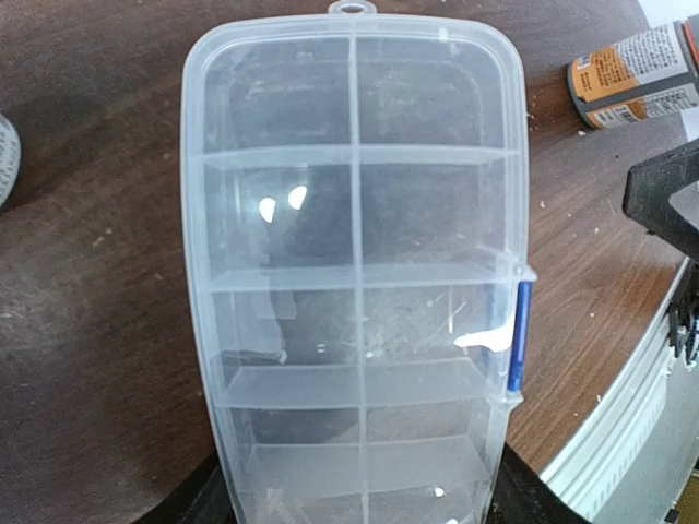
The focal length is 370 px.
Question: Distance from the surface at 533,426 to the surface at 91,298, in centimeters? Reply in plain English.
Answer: The real-world distance between the surface at 91,298 and the surface at 533,426 is approximately 21.4 centimeters.

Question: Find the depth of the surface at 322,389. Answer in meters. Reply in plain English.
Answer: The surface at 322,389 sits 0.070 meters from the camera.

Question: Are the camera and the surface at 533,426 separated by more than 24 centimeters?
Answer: no

